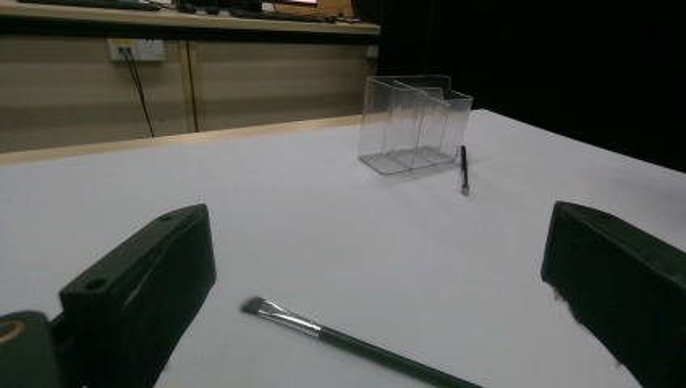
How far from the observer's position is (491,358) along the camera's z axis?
0.20 metres

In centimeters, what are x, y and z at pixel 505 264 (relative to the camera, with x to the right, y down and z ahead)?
(13.2, 5.7, 28.5)

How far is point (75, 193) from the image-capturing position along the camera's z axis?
311 mm

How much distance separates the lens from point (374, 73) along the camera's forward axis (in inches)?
74.28

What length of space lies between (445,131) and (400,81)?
0.08 meters

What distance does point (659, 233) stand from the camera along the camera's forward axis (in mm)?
356

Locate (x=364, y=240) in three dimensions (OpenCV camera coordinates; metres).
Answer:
(0.018, 0.038, 0.295)

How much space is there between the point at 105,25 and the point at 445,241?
3.610 ft

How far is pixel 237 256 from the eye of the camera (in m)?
0.26

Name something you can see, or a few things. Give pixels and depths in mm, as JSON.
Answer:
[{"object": "white wall socket", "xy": [136, 50], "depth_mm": 1235}]

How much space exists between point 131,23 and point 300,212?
0.99 meters

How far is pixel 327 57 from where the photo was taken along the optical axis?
1.69 metres

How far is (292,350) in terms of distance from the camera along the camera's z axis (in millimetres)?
195

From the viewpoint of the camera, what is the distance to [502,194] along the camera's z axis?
39.7 cm

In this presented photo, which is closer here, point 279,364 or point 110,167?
point 279,364

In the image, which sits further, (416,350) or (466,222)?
(466,222)

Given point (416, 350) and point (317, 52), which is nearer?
point (416, 350)

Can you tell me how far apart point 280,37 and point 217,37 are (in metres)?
0.23
